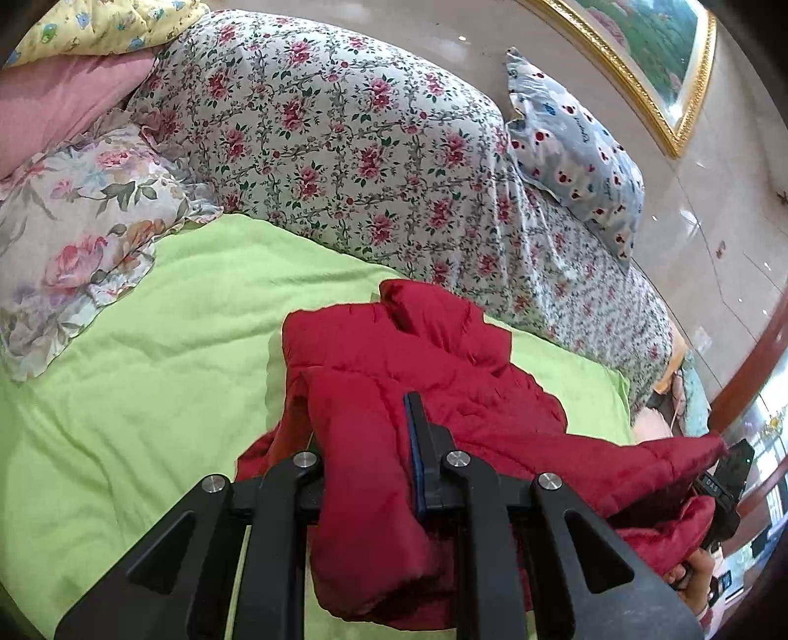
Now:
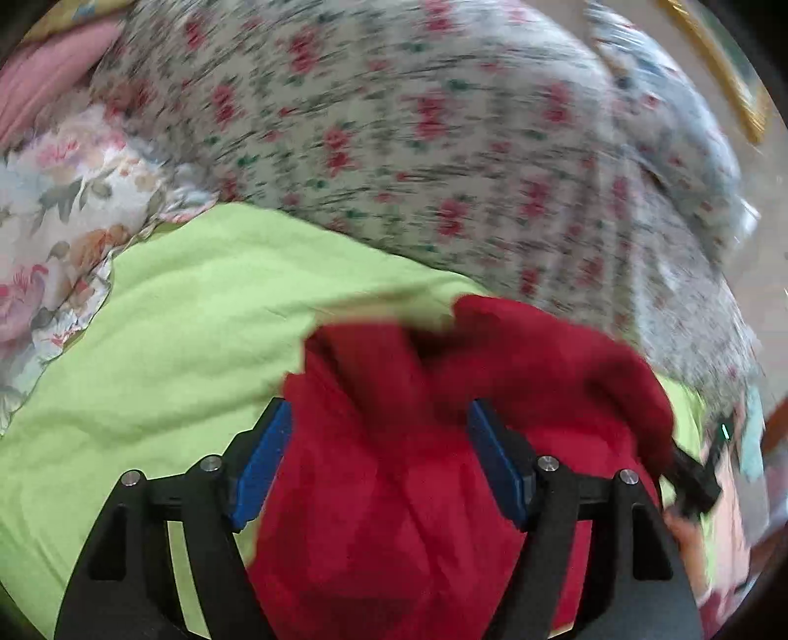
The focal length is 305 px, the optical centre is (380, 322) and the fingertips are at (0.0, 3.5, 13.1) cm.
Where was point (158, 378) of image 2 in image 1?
[194, 315]
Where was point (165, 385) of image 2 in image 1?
[200, 319]
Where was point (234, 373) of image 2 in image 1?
[246, 315]
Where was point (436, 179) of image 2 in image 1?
[371, 203]
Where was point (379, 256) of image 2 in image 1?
[334, 254]
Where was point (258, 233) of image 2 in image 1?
[255, 234]
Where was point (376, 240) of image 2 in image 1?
[331, 244]
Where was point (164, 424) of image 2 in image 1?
[200, 342]
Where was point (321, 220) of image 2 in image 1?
[294, 229]
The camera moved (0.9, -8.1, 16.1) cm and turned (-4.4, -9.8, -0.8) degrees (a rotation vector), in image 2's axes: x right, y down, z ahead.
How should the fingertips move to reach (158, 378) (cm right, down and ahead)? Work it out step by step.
In image 1: (194, 315)
Lens distortion: too large to triangulate
Depth by eye ≈ 19.0 cm
Right of the camera ≈ -17.4 cm
Down from the camera ≈ 4.4 cm
From the fingertips = (right, down, depth) − fingertips = (-17.4, 4.4, 19.0) − (0.0, 3.5, 13.1) = (-17.4, 0.9, 5.9) cm
Between the fingers? no
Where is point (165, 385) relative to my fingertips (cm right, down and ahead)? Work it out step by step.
In image 1: (200, 319)
Lens distortion: too large to triangulate
Depth by eye ≈ 19.0 cm
Right of the camera ≈ -16.6 cm
Down from the camera ≈ 4.9 cm
From the fingertips = (right, down, depth) − fingertips = (-16.6, 4.9, 19.0) − (0.0, 3.5, 13.1) = (-16.6, 1.4, 5.9) cm
Between the fingers? no
